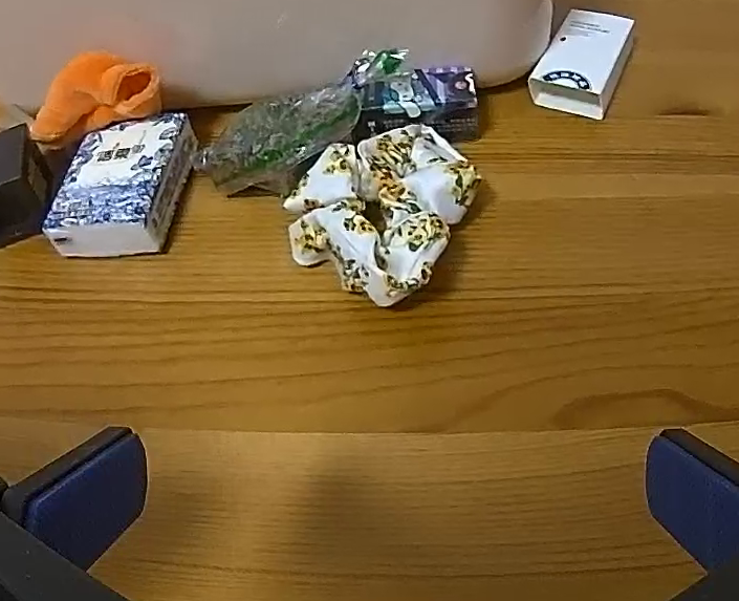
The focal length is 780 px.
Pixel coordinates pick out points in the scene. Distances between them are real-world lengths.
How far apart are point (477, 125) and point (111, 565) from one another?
0.729 feet

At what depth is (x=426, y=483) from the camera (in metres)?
0.228

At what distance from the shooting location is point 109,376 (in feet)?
0.879

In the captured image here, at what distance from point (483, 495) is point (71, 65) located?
23.6 centimetres

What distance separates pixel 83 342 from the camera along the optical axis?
278 mm

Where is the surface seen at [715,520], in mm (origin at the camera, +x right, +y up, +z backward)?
(50, -33, -103)

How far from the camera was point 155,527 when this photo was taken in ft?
0.755

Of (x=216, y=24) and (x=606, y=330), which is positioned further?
(x=216, y=24)

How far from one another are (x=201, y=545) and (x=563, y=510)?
0.107 metres

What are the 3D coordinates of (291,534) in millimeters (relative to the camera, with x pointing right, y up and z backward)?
(-23, -69, -223)

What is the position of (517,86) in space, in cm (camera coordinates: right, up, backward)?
(6.5, 9.4, -33.3)

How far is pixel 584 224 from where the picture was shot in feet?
0.916

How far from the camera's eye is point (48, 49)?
1.049ft

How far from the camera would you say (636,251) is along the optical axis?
0.881 feet

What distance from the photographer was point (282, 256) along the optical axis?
0.955 feet

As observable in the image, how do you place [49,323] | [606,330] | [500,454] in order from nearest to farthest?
[500,454], [606,330], [49,323]

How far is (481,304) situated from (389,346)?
3.5cm

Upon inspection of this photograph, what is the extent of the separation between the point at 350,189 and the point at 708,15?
0.224 metres

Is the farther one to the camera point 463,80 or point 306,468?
point 463,80

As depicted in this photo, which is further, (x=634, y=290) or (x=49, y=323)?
(x=49, y=323)

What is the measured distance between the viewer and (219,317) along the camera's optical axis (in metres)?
0.277

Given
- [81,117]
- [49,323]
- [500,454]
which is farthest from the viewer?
[81,117]

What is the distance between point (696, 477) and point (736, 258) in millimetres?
177
